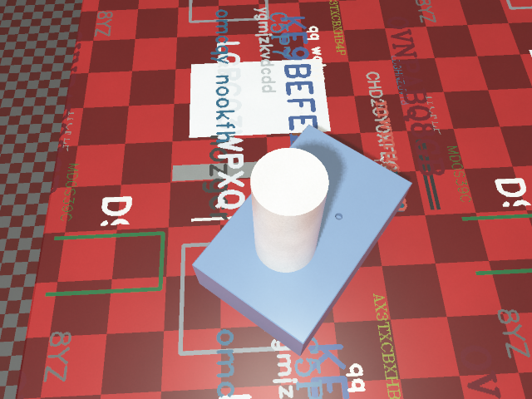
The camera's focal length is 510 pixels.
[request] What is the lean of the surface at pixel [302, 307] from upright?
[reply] 90°.
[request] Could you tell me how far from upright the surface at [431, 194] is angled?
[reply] 90°.
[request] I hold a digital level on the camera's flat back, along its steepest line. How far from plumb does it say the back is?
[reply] 62°.
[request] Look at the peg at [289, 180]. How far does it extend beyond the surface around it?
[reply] 2.7 in.
